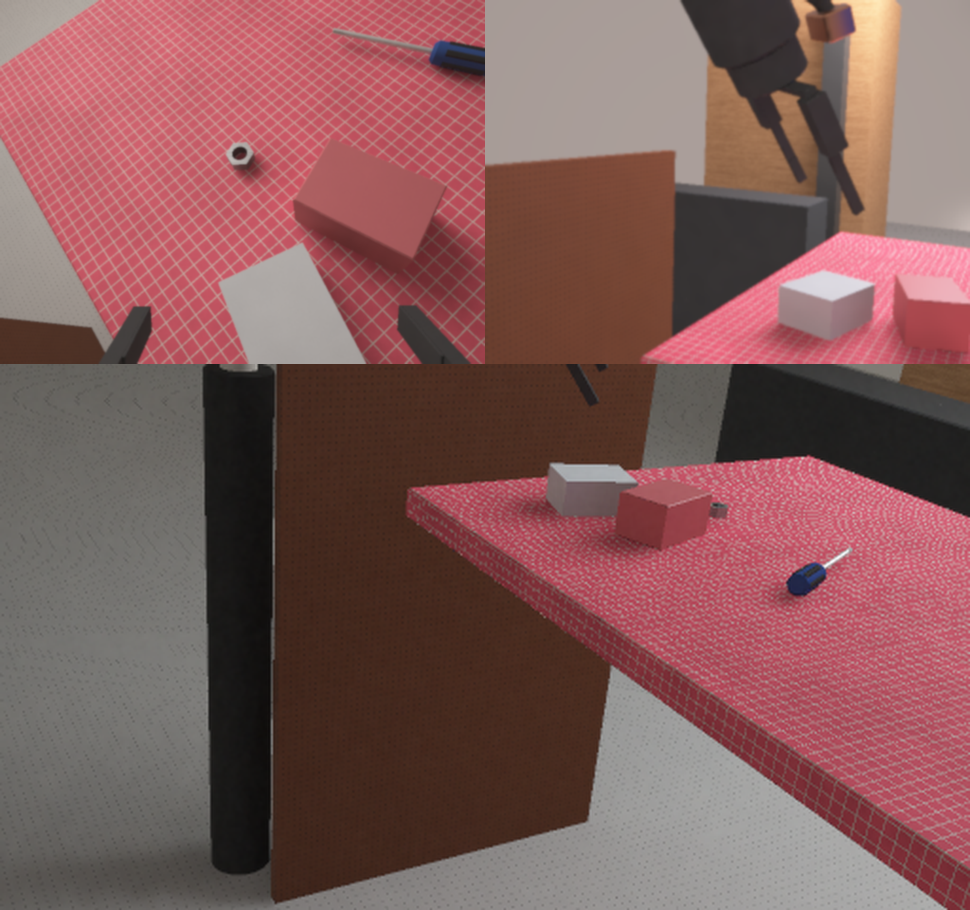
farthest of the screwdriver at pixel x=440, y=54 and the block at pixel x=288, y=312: The screwdriver.
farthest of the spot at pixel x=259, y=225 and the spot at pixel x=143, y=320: The spot at pixel x=259, y=225.
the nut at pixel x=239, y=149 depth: 28.6 cm.
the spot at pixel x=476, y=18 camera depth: 30.7 cm.
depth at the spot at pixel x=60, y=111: 34.5 cm.
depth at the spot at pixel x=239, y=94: 31.6 cm.
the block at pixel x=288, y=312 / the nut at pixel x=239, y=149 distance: 13.4 cm.
